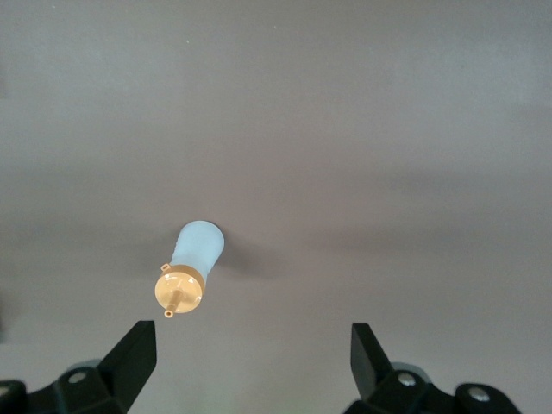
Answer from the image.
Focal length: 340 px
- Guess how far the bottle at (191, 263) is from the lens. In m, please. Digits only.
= 0.397
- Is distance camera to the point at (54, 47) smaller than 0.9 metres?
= Yes
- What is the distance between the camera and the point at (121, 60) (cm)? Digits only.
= 45.0
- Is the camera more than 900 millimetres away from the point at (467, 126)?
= No
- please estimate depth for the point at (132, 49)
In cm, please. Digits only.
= 44.6
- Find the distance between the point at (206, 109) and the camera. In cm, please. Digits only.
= 46.9
